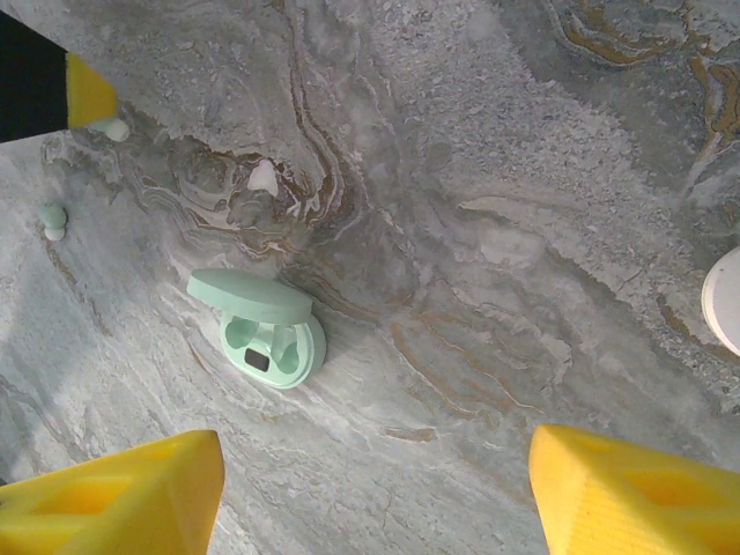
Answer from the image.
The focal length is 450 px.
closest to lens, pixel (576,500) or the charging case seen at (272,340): Pixel (576,500)
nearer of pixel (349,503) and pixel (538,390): Pixel (538,390)
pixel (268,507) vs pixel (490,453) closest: Pixel (490,453)
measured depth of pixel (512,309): 0.181 m
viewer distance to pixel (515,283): 0.180 m
